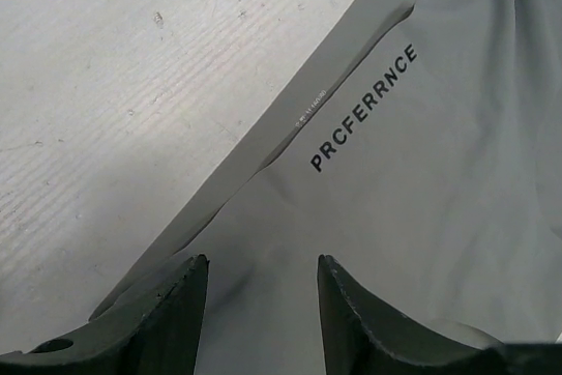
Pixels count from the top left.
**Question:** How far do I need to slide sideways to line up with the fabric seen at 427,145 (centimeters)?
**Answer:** Looks like 8.3 cm to the right.

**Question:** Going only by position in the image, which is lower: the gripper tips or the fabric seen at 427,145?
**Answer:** In the image, the gripper tips appear lower than the fabric seen at 427,145.

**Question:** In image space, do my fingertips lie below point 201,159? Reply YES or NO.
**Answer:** YES.

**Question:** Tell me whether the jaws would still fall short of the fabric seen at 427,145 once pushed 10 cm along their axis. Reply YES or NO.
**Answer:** NO

